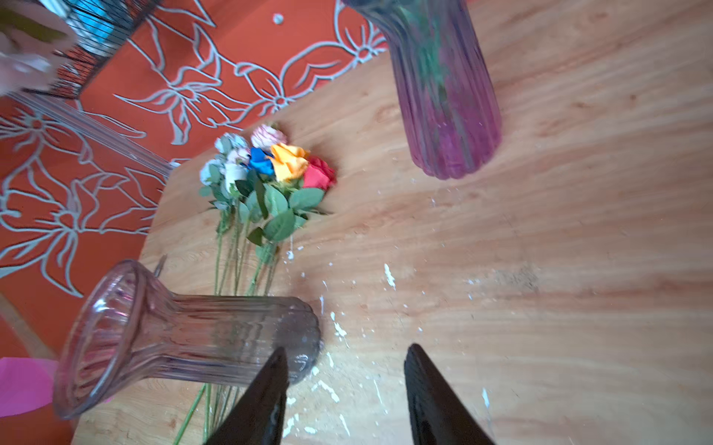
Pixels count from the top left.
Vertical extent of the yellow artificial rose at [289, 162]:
8.9 cm
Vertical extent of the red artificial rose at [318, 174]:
4.5 cm
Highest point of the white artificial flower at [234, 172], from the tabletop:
7.1 cm
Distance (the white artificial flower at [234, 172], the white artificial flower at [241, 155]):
6.6 cm
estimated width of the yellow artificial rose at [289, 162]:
5.3 cm
